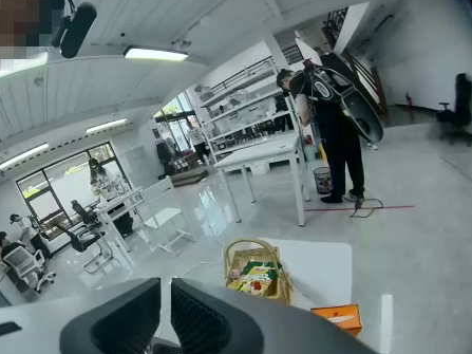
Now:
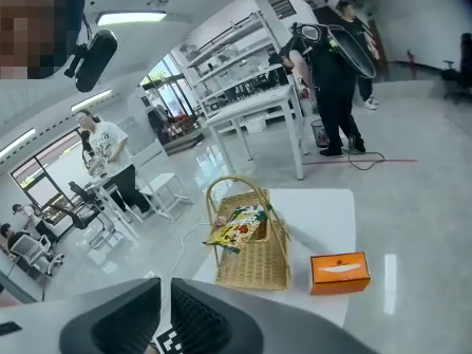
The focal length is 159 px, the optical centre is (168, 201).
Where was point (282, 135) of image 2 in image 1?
[285, 179]
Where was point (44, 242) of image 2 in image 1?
[39, 257]
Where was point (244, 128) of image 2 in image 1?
[248, 169]
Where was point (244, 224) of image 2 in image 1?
[257, 281]
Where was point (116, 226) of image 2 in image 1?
[114, 253]
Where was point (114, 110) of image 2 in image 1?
[126, 138]
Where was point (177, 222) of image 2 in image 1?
[178, 258]
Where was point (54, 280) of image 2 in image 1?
[42, 298]
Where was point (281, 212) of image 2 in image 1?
[285, 265]
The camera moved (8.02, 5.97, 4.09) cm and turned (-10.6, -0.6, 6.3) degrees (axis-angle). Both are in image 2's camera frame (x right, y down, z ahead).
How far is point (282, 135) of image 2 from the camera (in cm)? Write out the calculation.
Same point in image 1: (285, 179)
Lens distortion: too large to triangulate
Depth by eye ~ 206.5 cm
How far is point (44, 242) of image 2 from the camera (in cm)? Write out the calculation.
Same point in image 1: (39, 257)
Lens distortion: too large to triangulate
Depth by eye ~ 261.0 cm
